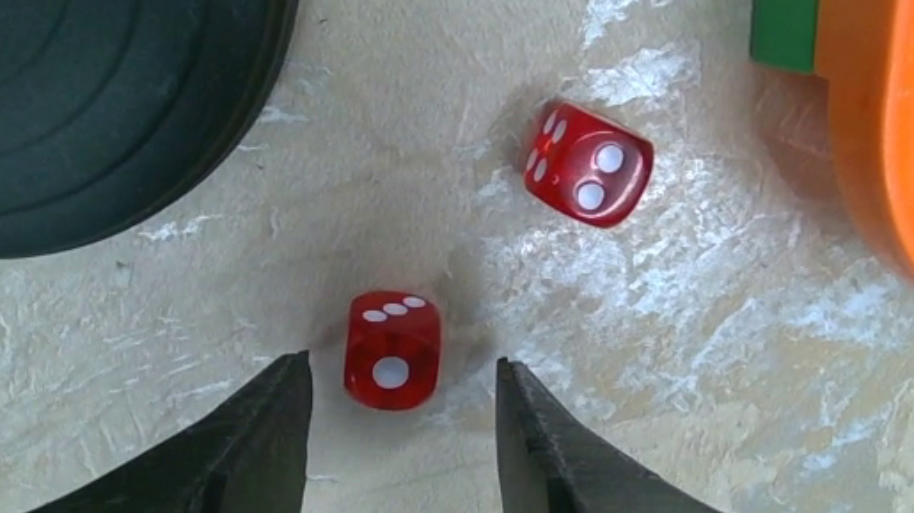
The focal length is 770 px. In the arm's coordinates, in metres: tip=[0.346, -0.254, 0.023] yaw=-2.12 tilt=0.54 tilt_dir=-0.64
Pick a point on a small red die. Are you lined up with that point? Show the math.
Small red die: at (391, 370)
Where the gripper would land: (402, 373)
Gap right in the picture: about -0.002 m
Gap up in the picture: about 0.003 m
Picture right, in the arm's axes = (cos(yaw), sin(yaw)) = (cos(-2.12), sin(-2.12)) = (-0.522, -0.853)
Picture up, in the arm's axes = (-sin(yaw), cos(yaw)) = (0.853, -0.522)
Move = gap right * picture right + gap up * picture up = -0.002 * (-0.522, -0.853) + 0.003 * (0.853, -0.522) = (0.004, 0.000) m
Target = tip + move = (0.346, -0.254) + (0.004, 0.000) = (0.350, -0.254) m
Length of the move = sqrt(0.004^2 + 0.000^2) = 0.004 m
Lined up (within 0.02 m)? 0.004 < 0.02, so yes
